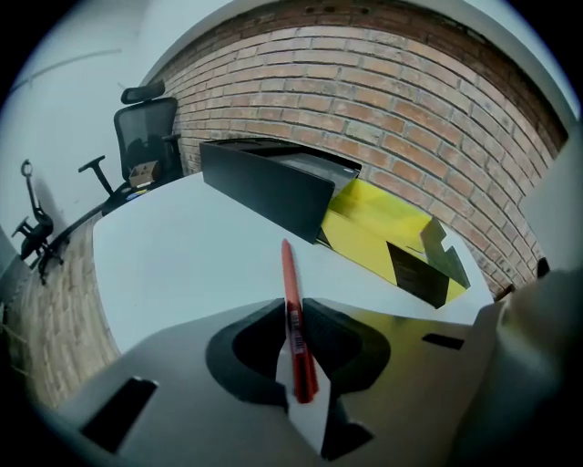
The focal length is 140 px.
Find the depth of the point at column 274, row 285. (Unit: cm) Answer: 12.0 cm.
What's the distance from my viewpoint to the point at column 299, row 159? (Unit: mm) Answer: 241 mm.
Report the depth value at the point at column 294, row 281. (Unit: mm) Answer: 116 mm.
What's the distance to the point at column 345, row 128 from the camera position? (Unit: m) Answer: 0.366 m.
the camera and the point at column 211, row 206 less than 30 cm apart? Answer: Yep.
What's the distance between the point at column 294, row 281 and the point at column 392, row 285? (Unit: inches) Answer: 4.8 in.
